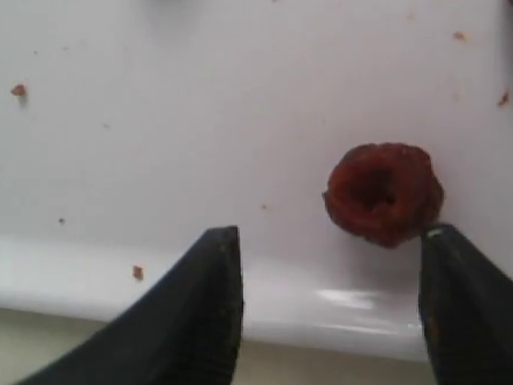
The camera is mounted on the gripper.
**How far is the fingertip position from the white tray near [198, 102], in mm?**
Roughly 68 mm.

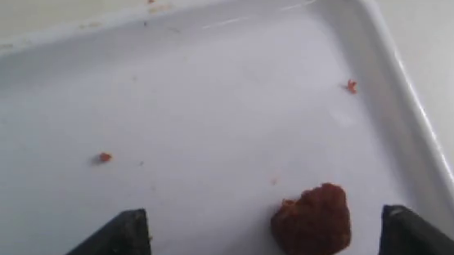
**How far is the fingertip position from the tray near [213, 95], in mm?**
Roughly 72 mm.

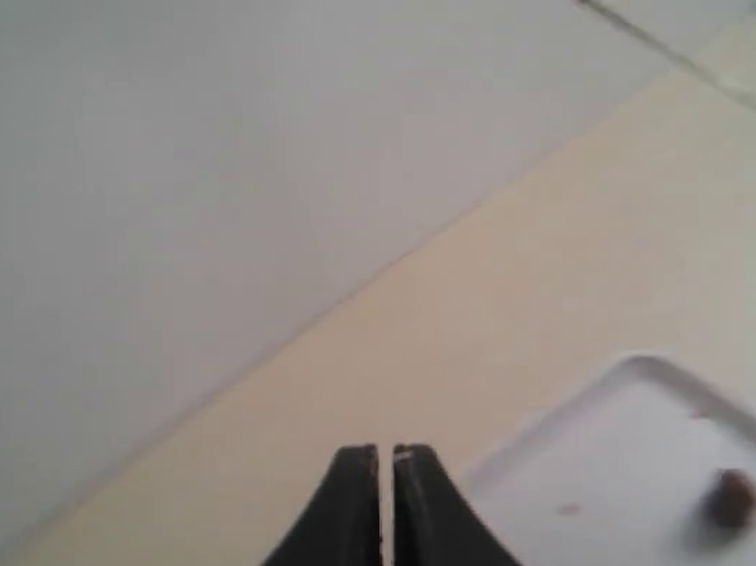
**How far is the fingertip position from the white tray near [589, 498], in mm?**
Roughly 302 mm.

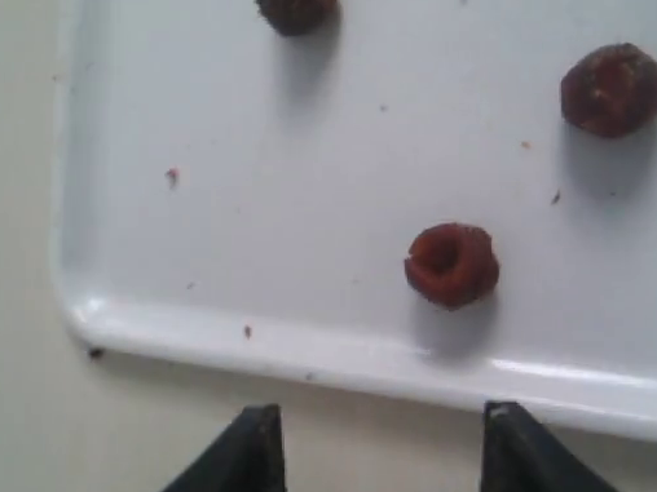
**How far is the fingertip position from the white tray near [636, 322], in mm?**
Roughly 109 mm.

